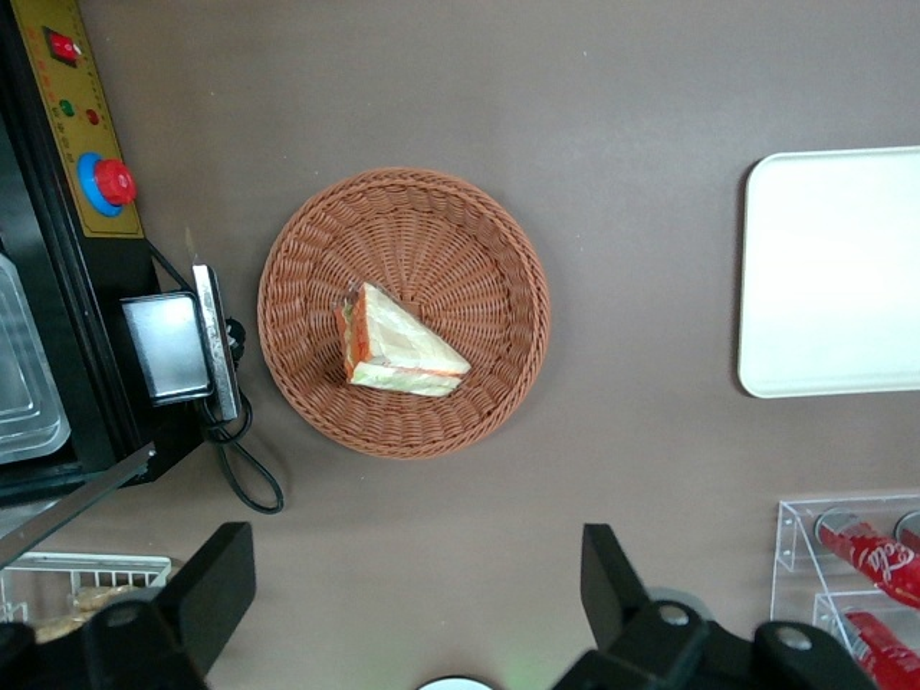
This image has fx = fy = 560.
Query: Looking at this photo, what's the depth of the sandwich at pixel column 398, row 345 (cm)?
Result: 51.7
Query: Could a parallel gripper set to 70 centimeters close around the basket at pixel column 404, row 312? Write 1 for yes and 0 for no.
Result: 1
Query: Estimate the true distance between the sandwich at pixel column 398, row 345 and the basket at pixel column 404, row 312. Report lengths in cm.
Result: 5.3
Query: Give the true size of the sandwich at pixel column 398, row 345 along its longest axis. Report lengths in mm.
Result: 137
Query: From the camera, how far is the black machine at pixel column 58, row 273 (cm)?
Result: 46.2
